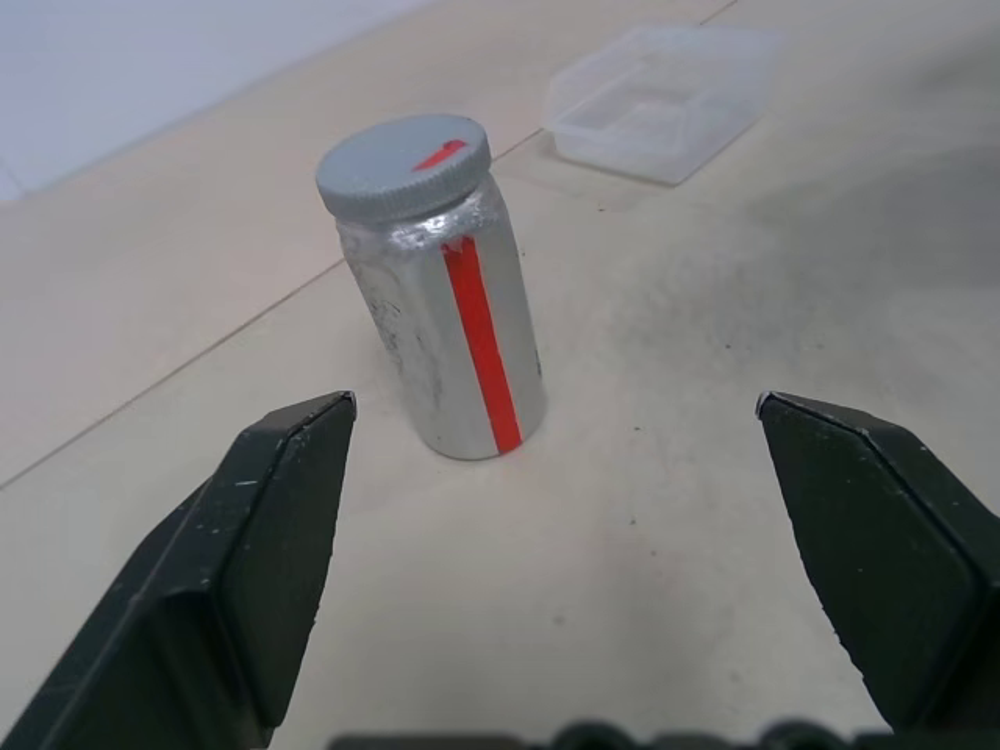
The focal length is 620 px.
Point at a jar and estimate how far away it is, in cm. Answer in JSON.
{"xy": [449, 328], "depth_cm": 18.3}
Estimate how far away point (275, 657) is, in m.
0.070
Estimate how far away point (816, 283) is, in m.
0.262
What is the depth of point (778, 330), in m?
0.247
